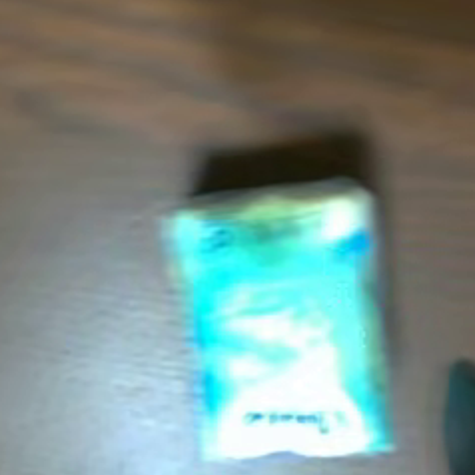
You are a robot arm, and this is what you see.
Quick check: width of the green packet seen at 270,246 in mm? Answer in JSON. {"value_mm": 49}
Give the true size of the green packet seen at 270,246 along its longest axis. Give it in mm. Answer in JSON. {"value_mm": 74}
